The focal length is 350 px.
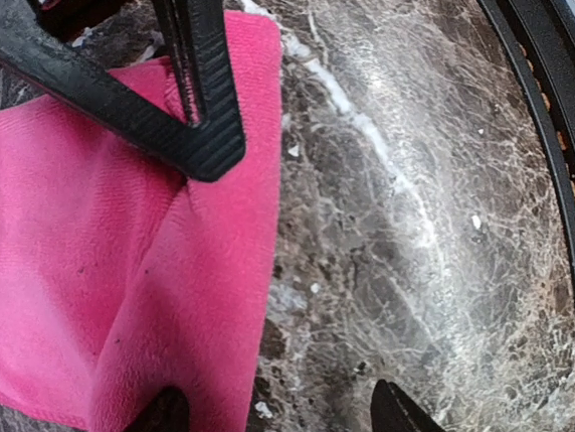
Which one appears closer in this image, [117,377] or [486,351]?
[117,377]

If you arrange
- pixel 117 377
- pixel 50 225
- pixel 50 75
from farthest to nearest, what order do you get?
1. pixel 50 225
2. pixel 117 377
3. pixel 50 75

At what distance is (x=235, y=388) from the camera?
92mm

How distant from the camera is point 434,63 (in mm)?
115

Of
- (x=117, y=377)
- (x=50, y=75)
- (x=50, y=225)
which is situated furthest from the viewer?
(x=50, y=225)

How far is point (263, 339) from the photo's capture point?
116 millimetres

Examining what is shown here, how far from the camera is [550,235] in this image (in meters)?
0.111

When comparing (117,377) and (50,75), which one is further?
(117,377)

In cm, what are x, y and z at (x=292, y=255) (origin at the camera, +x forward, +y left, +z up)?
(11.7, -0.2, -1.3)

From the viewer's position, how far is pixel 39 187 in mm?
108

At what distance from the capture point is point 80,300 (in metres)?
0.101

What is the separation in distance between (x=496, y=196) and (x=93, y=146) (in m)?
0.146

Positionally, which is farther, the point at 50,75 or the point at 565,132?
the point at 565,132

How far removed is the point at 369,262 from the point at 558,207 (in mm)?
85

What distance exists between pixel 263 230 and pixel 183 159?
0.030m

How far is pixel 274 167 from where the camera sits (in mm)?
100

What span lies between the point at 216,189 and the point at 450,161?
0.082 meters

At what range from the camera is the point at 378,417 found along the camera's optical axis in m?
0.071

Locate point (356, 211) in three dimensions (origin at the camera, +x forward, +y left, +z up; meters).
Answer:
(0.116, -0.023, 0.001)

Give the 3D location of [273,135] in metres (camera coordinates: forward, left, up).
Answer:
(0.099, 0.004, 0.024)

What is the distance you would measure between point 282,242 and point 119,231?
5.5cm

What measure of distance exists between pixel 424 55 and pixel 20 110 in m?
0.164

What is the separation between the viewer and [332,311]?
11.5 cm
